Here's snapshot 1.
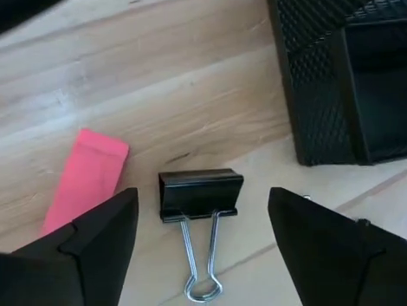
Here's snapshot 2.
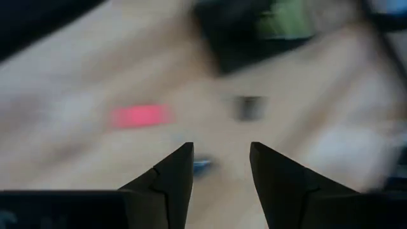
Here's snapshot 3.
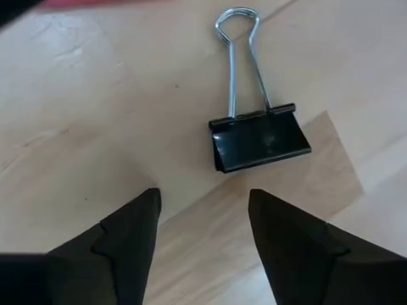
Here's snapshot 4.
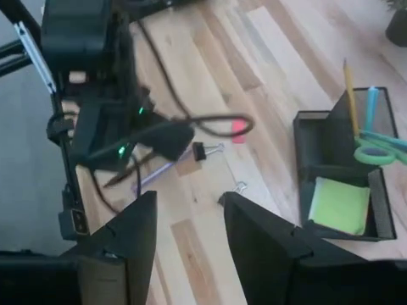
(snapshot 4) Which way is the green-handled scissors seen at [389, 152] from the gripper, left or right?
Right

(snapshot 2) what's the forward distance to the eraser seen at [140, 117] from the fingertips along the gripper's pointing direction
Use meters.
0.111m

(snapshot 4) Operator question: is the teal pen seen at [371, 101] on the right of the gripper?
Yes

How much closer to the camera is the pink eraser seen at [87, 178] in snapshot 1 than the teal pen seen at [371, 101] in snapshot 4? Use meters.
0.278m

